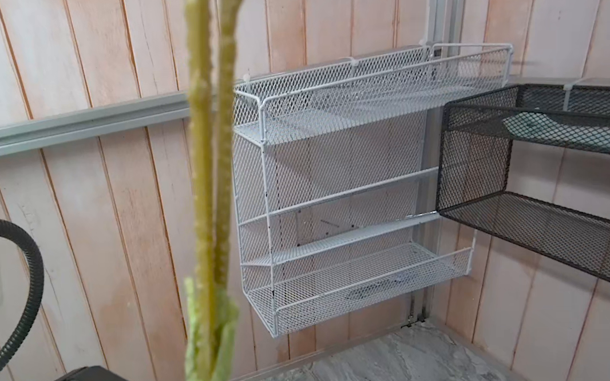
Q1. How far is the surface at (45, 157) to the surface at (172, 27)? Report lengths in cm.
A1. 22.6 cm

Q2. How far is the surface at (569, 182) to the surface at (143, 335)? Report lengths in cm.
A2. 60.6 cm

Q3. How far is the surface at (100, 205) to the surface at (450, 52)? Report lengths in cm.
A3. 54.4 cm

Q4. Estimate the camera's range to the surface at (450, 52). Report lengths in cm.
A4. 65.5 cm

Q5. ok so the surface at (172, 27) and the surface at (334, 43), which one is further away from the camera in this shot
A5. The surface at (334, 43)

